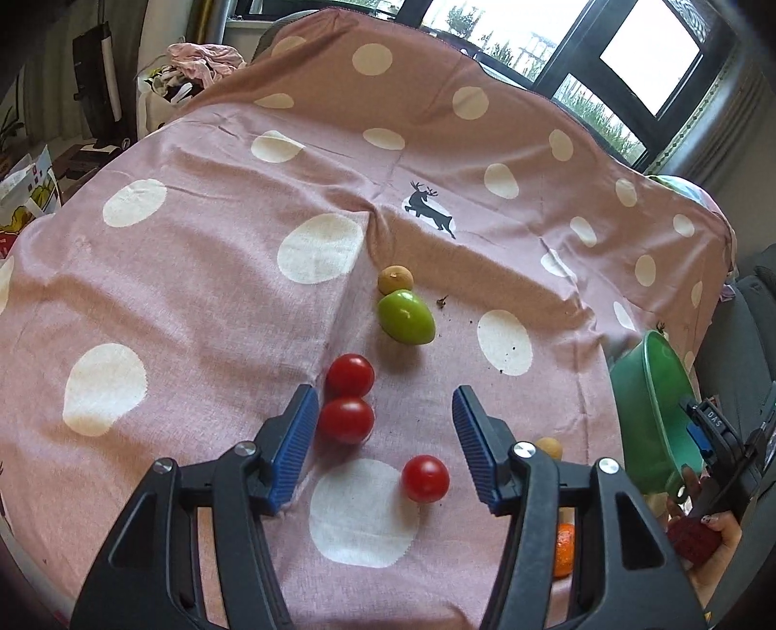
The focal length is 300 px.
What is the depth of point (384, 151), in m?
0.383
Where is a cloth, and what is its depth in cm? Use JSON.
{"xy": [218, 271], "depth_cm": 18.7}
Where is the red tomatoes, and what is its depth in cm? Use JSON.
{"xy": [347, 403], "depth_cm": 15.5}
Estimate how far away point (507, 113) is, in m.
0.417
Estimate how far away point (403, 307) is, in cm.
20.1
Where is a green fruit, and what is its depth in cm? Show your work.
Position in the image: (405, 317)
Edge pixels: (392, 291), (419, 345)
Apparent size = √((419 − 392)² + (345 − 291)²) = 60 px
Real size ≈ 4.3 cm
Depth = focal length × real size ÷ apparent size = 300 × 4.3 ÷ 60 = 21.5 cm
